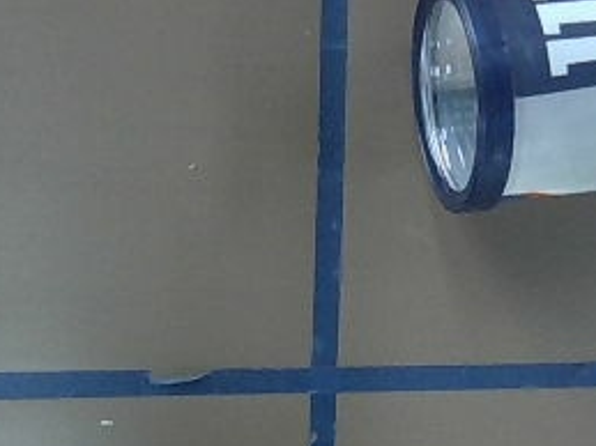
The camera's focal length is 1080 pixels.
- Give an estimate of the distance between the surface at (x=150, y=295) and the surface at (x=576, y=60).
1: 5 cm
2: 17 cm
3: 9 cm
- 2
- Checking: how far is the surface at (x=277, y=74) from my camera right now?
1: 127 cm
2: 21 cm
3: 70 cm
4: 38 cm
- 4
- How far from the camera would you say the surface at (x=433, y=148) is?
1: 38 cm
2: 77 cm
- 1
